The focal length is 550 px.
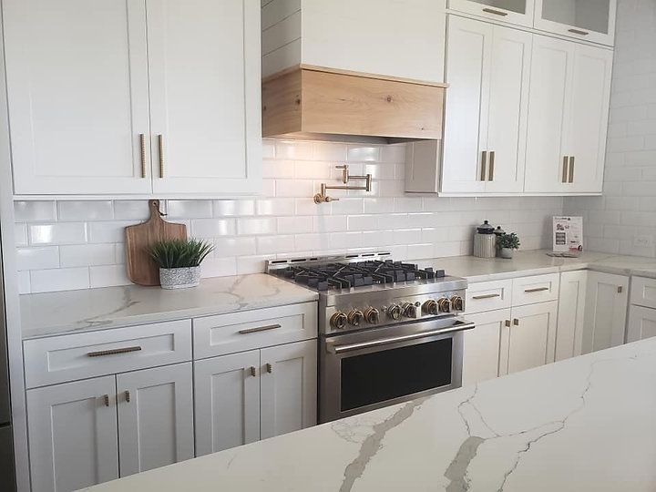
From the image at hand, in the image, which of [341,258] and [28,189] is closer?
[28,189]

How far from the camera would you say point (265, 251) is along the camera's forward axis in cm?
311

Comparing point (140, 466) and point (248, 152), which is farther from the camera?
point (248, 152)

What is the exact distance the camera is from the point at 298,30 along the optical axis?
8.59 ft

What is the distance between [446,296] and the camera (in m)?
2.93

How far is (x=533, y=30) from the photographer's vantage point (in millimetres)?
3502

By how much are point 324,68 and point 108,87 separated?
974mm

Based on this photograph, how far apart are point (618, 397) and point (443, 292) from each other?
5.26 ft

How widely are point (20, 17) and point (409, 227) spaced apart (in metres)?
2.41

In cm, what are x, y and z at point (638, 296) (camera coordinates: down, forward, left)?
(31, 343, -192)

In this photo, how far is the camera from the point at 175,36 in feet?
7.82

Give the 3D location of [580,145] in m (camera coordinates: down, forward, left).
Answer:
(-0.71, 3.89, -1.77)

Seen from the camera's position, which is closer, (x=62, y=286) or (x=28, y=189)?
(x=28, y=189)

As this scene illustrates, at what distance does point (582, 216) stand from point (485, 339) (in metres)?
1.69

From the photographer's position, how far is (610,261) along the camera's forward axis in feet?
12.3

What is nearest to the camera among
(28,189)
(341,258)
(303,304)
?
(28,189)

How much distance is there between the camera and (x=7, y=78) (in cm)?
206

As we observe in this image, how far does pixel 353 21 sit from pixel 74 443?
224 cm

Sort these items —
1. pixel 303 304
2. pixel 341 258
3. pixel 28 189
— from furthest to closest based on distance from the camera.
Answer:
1. pixel 341 258
2. pixel 303 304
3. pixel 28 189

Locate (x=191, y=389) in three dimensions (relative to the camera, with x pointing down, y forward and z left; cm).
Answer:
(59, 228, 56)

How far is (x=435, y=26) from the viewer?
9.95 ft

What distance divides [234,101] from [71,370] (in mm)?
1343

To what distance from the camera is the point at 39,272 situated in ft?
8.26
